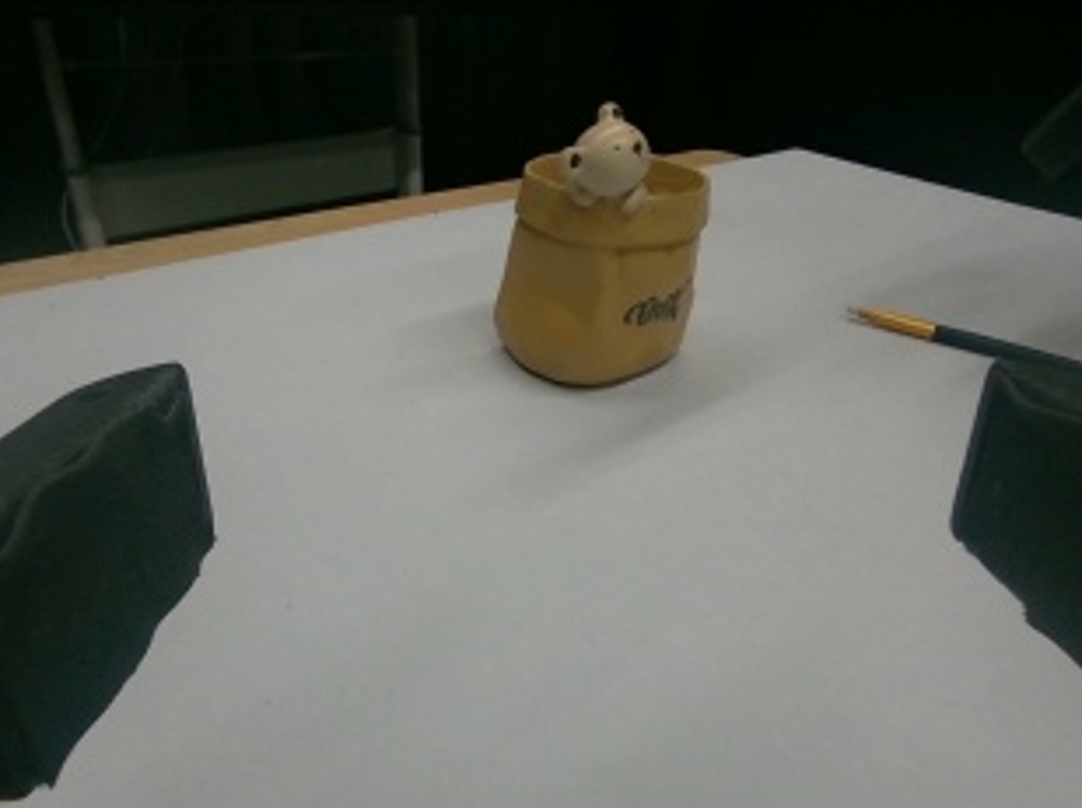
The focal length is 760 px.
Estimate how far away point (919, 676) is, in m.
0.20
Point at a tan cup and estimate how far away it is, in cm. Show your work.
Location: (593, 309)
Opposite edges: (508, 254), (691, 284)
Size in pixels = sqrt((691 - 508)^2 + (284 - 254)^2) = 185 px
Real size: about 7.5 cm
Depth = focal length * real size / size in pixels = 760 * 7.5 / 185 = 30.8 cm
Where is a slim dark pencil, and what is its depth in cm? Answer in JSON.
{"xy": [908, 323], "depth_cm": 37.2}
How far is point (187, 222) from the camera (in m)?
1.70
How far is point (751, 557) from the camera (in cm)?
23.3
